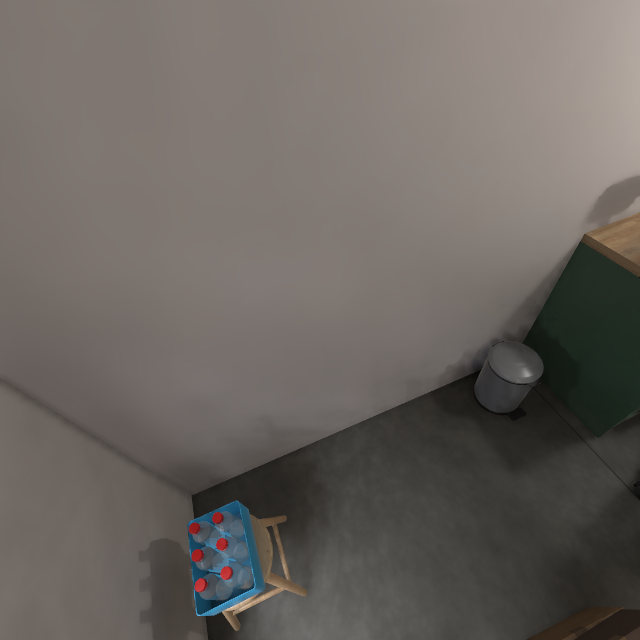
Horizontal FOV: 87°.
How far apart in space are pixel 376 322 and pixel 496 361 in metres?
0.775

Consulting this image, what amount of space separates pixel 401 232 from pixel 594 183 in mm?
800

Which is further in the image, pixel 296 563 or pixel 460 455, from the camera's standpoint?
pixel 460 455

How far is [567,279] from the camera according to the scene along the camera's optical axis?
5.177ft

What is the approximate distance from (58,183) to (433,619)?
191.1cm

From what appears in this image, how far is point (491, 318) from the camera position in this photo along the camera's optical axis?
5.431 ft

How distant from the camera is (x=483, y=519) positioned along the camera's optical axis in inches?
61.92

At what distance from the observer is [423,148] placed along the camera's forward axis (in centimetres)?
86.5

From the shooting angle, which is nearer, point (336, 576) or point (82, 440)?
point (82, 440)

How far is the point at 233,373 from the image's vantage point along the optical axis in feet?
3.981

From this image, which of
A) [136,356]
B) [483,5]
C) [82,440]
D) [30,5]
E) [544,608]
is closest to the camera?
[30,5]

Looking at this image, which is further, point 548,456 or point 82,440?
point 548,456

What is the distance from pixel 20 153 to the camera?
583 mm

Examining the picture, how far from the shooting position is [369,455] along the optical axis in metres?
1.821

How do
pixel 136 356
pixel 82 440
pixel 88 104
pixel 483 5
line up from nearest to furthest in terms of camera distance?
pixel 88 104 < pixel 483 5 < pixel 136 356 < pixel 82 440

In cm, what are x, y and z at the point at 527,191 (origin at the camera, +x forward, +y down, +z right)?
(112.0, -42.8, 69.1)

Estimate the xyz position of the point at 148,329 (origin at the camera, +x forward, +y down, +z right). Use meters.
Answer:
(0.941, 0.027, -0.480)

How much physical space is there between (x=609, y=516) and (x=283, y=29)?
2.176 metres

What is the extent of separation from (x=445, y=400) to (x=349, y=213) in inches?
57.32

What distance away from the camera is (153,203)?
0.718 metres

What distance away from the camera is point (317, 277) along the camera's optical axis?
104.0 centimetres

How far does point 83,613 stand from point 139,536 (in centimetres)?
35.7

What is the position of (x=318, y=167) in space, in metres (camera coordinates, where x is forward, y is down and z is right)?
(0.797, -0.362, -0.004)
